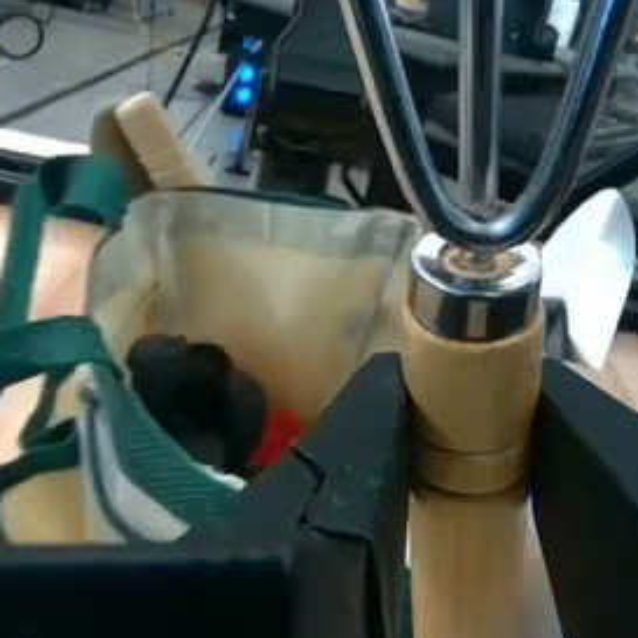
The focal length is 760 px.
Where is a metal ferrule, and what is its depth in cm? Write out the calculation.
Position in the image: (473, 293)
Edges: (409, 284), (539, 297)
Size in the image = sqrt((539 - 409)^2 + (297 - 284)^2) = 131 px
Real size ≈ 1.5 cm
Depth = focal length * real size / size in the image = 760 * 1.5 / 131 = 8.7 cm
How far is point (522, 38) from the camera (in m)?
1.061
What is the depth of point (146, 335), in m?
0.260
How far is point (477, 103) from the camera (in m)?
0.088
